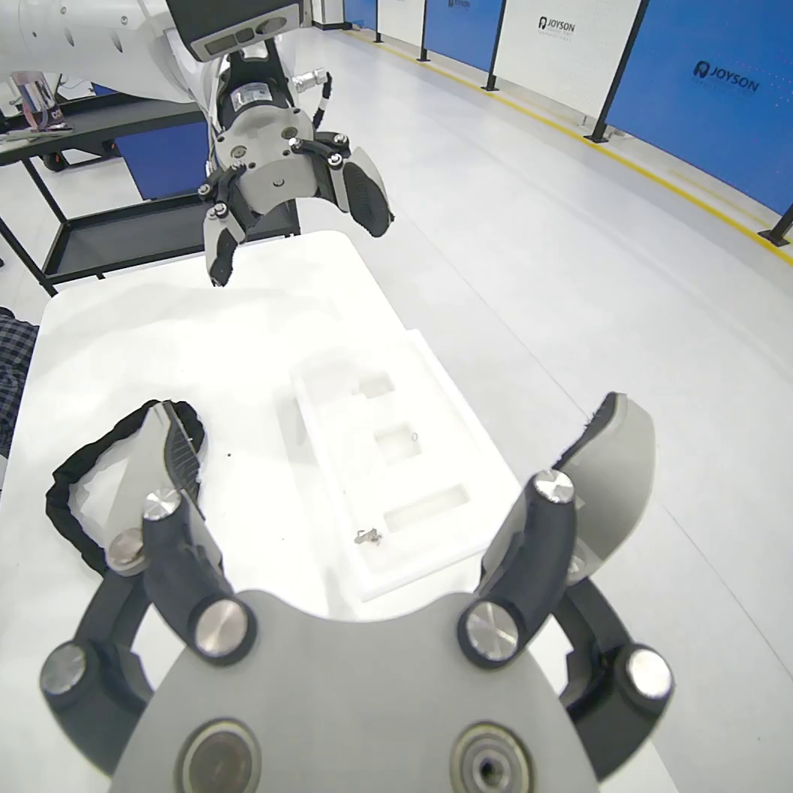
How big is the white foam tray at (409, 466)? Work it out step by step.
True size ≈ 29.2 cm
Opposite edges: (378, 347), (443, 567)
Apparent size = √((443 - 378)² + (567 - 347)²) = 229 px
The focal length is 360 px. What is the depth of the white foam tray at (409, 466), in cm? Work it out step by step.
Depth = focal length × true size / apparent size = 360 × 29.2 / 229 = 45.9 cm
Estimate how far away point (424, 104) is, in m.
3.082
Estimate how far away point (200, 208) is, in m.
1.273
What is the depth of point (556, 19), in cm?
255.3
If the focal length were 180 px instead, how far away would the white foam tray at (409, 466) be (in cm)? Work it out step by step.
Depth = focal length × true size / apparent size = 180 × 29.2 / 229 = 23.0 cm
